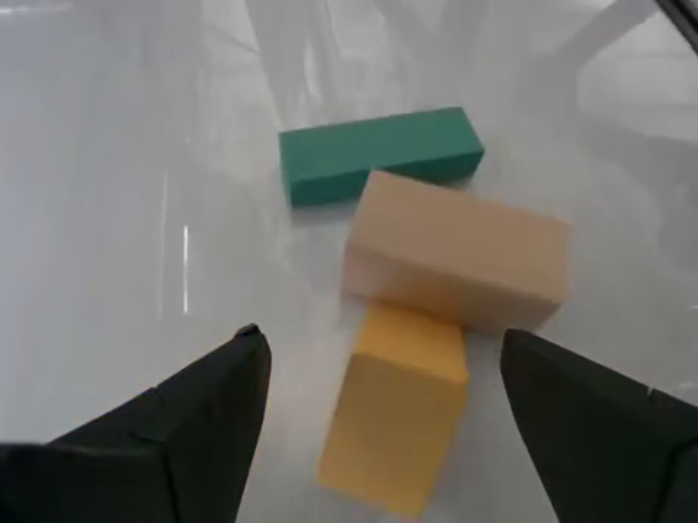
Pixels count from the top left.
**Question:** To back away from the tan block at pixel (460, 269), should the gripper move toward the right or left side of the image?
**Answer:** left

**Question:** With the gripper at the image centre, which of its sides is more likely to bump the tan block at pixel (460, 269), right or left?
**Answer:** right

